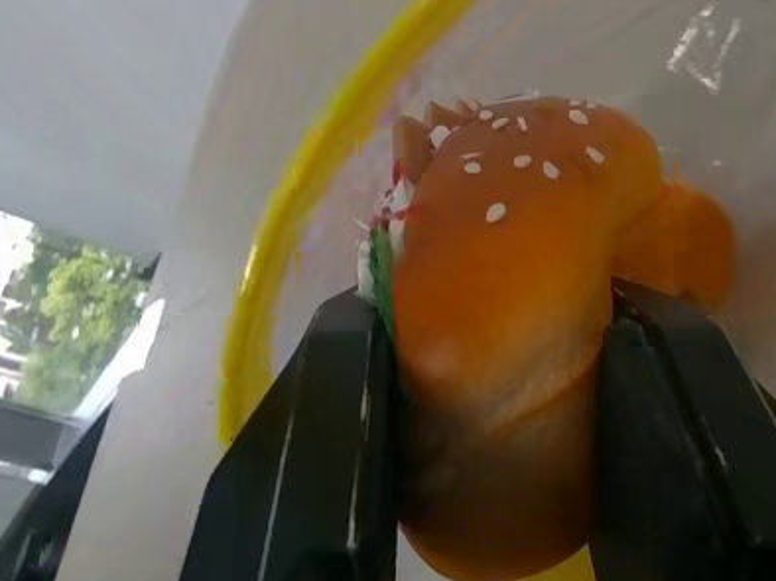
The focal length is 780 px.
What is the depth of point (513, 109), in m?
0.092
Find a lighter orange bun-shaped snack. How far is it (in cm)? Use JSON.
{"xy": [524, 201], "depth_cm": 7.7}
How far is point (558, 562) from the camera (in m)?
0.077
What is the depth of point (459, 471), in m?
0.074
